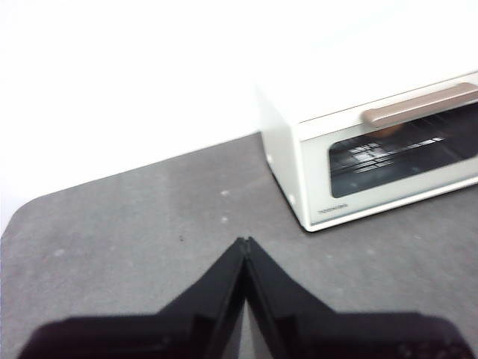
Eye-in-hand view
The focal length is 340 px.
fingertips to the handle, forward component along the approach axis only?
27.2cm
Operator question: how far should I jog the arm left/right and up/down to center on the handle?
19.7cm to the right and 1.7cm up
